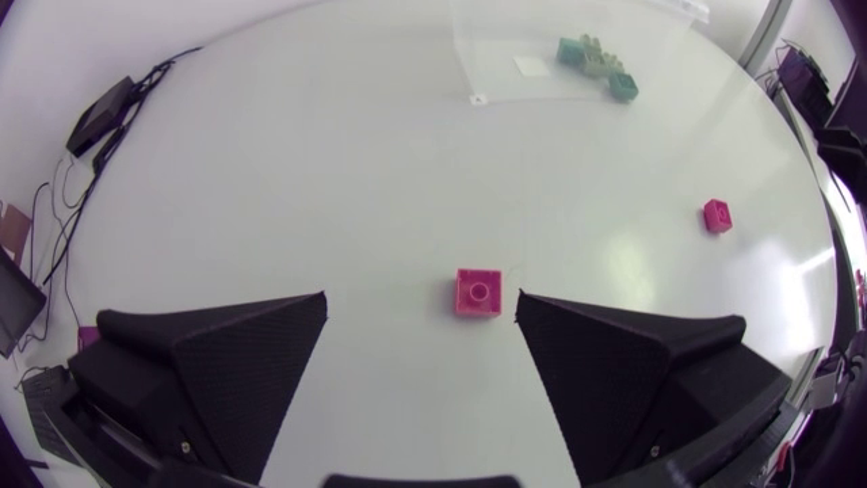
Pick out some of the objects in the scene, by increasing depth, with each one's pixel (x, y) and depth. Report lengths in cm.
pink plastic block: [477, 292], 21.4 cm
green plastic block: [623, 87], 29.6 cm
green plastic block: [594, 64], 31.4 cm
green plastic block: [571, 52], 32.6 cm
clear plastic container: [505, 49], 35.9 cm

